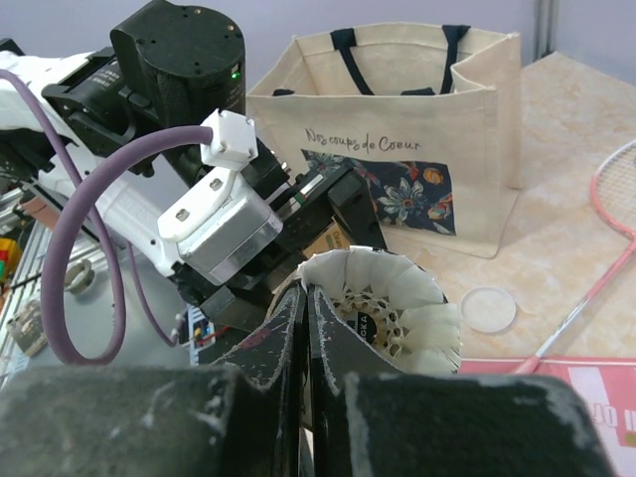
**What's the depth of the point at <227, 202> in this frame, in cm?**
16.3cm

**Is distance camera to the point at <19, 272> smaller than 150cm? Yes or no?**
yes

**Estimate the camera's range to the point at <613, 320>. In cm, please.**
43.5cm

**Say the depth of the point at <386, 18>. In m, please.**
0.698m

